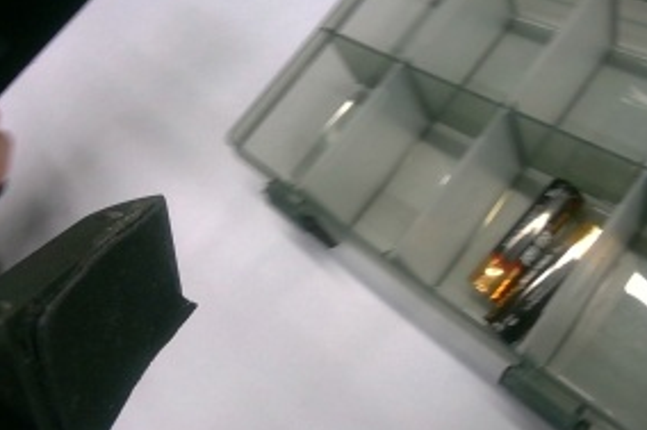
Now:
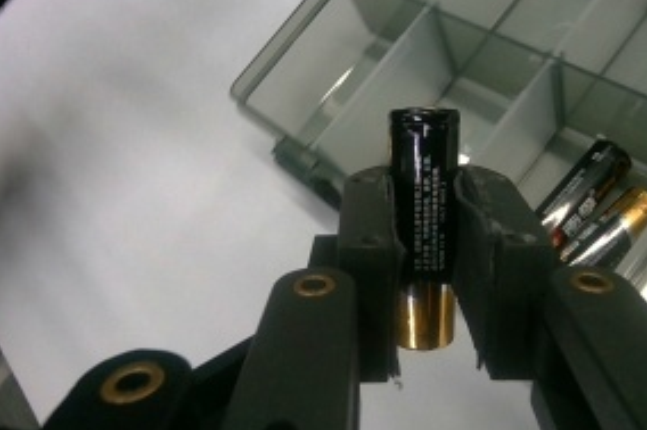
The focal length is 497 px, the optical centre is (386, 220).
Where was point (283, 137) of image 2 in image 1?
[273, 179]
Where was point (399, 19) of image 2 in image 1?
[382, 71]
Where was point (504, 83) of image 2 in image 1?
[473, 128]
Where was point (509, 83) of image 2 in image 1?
[476, 128]
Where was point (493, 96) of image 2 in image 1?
[465, 140]
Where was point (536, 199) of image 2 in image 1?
[499, 232]
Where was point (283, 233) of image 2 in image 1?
[276, 265]
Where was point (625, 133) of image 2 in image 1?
[577, 173]
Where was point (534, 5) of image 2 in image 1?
[503, 56]
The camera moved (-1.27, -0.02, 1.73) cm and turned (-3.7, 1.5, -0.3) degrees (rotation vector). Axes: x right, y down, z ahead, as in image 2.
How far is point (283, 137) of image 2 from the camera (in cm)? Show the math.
Same point in image 1: (273, 179)
Lens distortion: small
Corrected for the turn = (273, 179) rotated by (3.7, -1.5, 0.3) degrees = (259, 145)
Shift in x = 259 − 283 = -24 px
Pixels from centre = 259 − 386 = -127 px
Depth = (focal length × move right − pixels from centre × move ahead) / shift = (497 × (-1.27) − (-127) × 1.73) / (-24) = (-631.19 − (-219.71)) / (-24) = -411.48 / (-24) = 17.1 cm
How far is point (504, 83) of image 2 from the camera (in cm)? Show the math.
Same point in image 1: (473, 128)
Lens distortion: small
Corrected for the turn = (473, 128) rotated by (3.7, -1.5, 0.3) degrees = (461, 95)
Shift in x = 461 − 504 = -43 px
Pixels from centre = 461 − 386 = 75 px
Depth = (focal length × move right − pixels from centre × move ahead) / shift = (497 × (-1.27) − 75 × 1.73) / (-43) = (-631.19 − 129.75) / (-43) = -760.94 / (-43) = 17.7 cm
